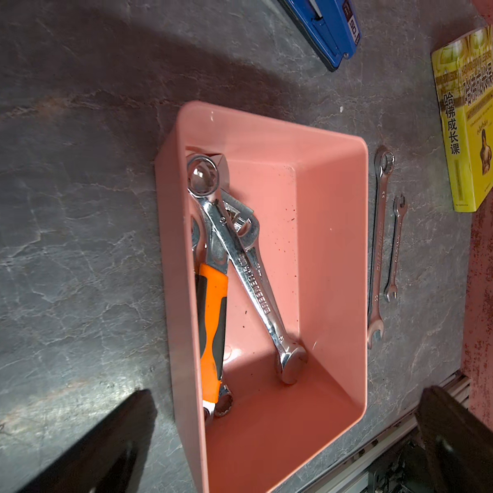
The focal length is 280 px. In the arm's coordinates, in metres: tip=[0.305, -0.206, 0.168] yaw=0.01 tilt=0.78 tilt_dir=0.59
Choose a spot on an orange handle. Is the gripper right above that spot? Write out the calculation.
Orange handle: pixel (212, 281)
Spot straight below the gripper: (199, 332)
Gap right in the picture ≈ 0.035 m
Gap up in the picture ≈ 0.013 m
Picture right, in the arm's axes = (cos(yaw), sin(yaw)) = (cos(0.01), sin(0.01)) = (1.000, 0.010)
Picture up, in the arm's axes = (-sin(yaw), cos(yaw)) = (-0.010, 1.000)
Move = gap right × picture right + gap up × picture up = 0.035 × (1.000, 0.010) + 0.013 × (-0.010, 1.000) = (0.035, 0.013) m
Goal = tip + move = (0.305, -0.206) + (0.035, 0.013) = (0.340, -0.193) m
Length of the move = √(0.035² + 0.013²) = 0.037 m
Lined up (within 0.02 m)? 0.037 ≥ 0.02, so no
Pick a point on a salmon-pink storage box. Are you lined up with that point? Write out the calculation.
Salmon-pink storage box: pixel (299, 173)
Spot straight below the gripper: (199, 332)
Gap right in the picture ≈ 0.138 m
Gap up in the picture ≈ 0.104 m
Picture right, in the arm's axes = (cos(yaw), sin(yaw)) = (cos(0.01), sin(0.01)) = (1.000, 0.010)
Picture up, in the arm's axes = (-sin(yaw), cos(yaw)) = (-0.010, 1.000)
Move = gap right × picture right + gap up × picture up = 0.138 × (1.000, 0.010) + 0.104 × (-0.010, 1.000) = (0.137, 0.105) m
Goal = tip + move = (0.305, -0.206) + (0.137, 0.105) = (0.442, -0.101) m
Length of the move = √(0.137² + 0.105²) = 0.173 m
Lined up (within 0.02 m)? 0.173 ≥ 0.02, so no
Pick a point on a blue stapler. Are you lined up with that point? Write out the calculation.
Blue stapler: pixel (324, 19)
Spot straight below the gripper: (199, 332)
Gap right in the picture ≈ 0.152 m
Gap up in the picture ≈ 0.242 m
Picture right, in the arm's axes = (cos(yaw), sin(yaw)) = (cos(0.01), sin(0.01)) = (1.000, 0.010)
Picture up, in the arm's axes = (-sin(yaw), cos(yaw)) = (-0.010, 1.000)
Move = gap right × picture right + gap up × picture up = 0.152 × (1.000, 0.010) + 0.242 × (-0.010, 1.000) = (0.150, 0.244) m
Goal = tip + move = (0.305, -0.206) + (0.150, 0.244) = (0.455, 0.038) m
Length of the move = √(0.150² + 0.244²) = 0.286 m
Lined up (within 0.02 m)? 0.286 ≥ 0.02, so no
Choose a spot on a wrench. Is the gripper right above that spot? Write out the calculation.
Wrench: pixel (401, 208)
Spot straight below the gripper: (199, 332)
Gap right in the picture ≈ 0.353 m
Gap up in the picture ≈ 0.076 m
Picture right, in the arm's axes = (cos(yaw), sin(yaw)) = (cos(0.01), sin(0.01)) = (1.000, 0.010)
Picture up, in the arm's axes = (-sin(yaw), cos(yaw)) = (-0.010, 1.000)
Move = gap right × picture right + gap up × picture up = 0.353 × (1.000, 0.010) + 0.076 × (-0.010, 1.000) = (0.352, 0.080) m
Goal = tip + move = (0.305, -0.206) + (0.352, 0.080) = (0.657, -0.126) m
Length of the move = √(0.352² + 0.080²) = 0.361 m
Lined up (within 0.02 m)? 0.361 ≥ 0.02, so no
